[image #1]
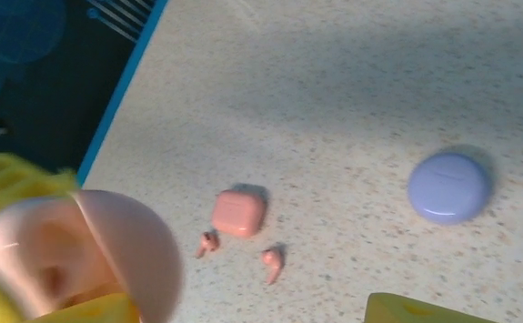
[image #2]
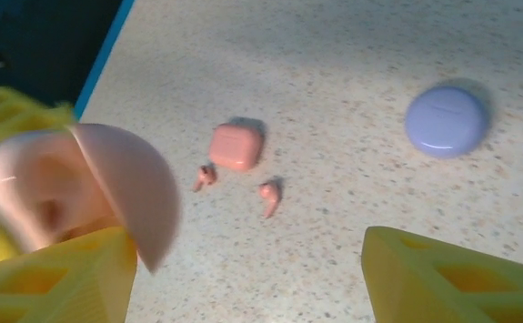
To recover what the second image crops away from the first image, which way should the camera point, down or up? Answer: up
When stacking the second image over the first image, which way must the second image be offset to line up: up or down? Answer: down
